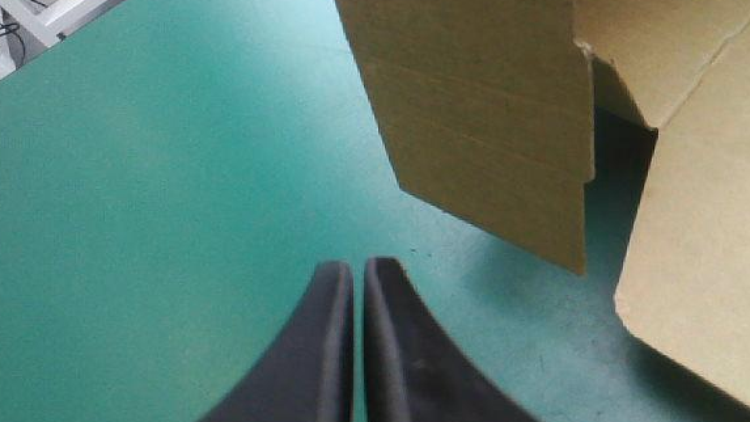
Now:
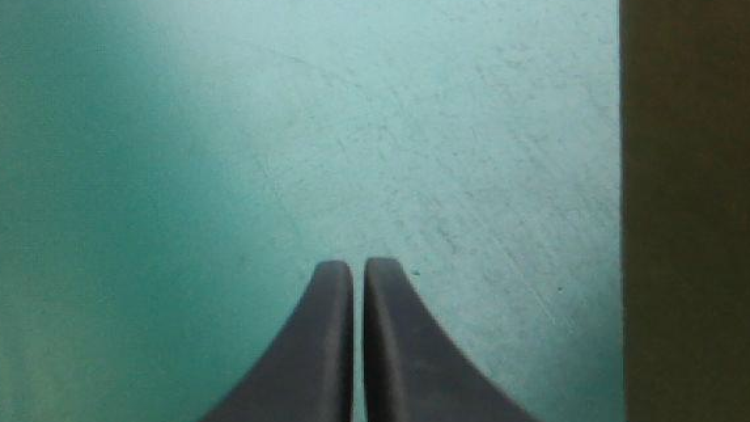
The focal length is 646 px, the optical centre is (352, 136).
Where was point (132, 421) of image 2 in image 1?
[230, 348]
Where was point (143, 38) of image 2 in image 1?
[226, 54]
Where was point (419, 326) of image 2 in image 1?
on the gripper
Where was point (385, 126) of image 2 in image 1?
hidden
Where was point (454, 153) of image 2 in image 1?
hidden
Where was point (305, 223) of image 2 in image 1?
[355, 185]
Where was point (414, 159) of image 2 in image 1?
hidden
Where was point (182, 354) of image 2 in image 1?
[264, 296]
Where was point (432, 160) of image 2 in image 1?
hidden
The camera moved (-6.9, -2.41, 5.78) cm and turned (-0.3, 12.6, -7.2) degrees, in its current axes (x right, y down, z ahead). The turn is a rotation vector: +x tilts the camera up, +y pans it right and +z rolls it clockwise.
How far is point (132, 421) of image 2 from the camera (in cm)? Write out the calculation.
Match in image 1: (230, 348)
Lens distortion: small
Corrected for the turn = (230, 348) rotated by (0.3, -12.6, 7.2) degrees = (46, 332)
Shift in y = 332 - 421 = -89 px
Pixels from centre = 332 - 136 = 196 px
Depth = (focal length * move down - pixels from centre * move ahead) / shift = (646 * (-2.41) - 196 * 5.78) / (-89) = (-1556.86 - 1132.88) / (-89) = -2689.74 / (-89) = 30.2 cm
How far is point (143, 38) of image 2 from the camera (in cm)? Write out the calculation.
Match in image 1: (226, 54)
Lens distortion: small
Corrected for the turn = (226, 54) rotated by (0.3, -12.6, 7.2) degrees = (82, 19)
Shift in x = 82 - 143 = -61 px
Pixels from centre = 82 - 352 = -270 px
Depth = (focal length * move right - pixels from centre * move ahead) / shift = (646 * (-6.9) - (-270) * 5.78) / (-61) = (-4457.4 - (-1560.6)) / (-61) = -2896.8 / (-61) = 47.5 cm
